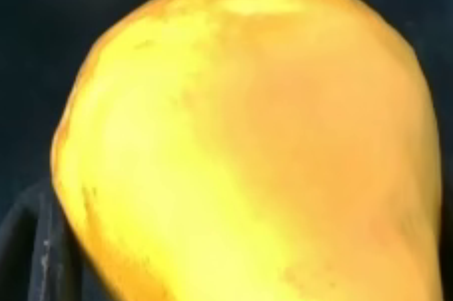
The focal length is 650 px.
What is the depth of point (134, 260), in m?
0.093
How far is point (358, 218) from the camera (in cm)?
8.5
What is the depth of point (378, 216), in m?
0.086
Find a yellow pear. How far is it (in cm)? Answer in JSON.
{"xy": [258, 222], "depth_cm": 8.4}
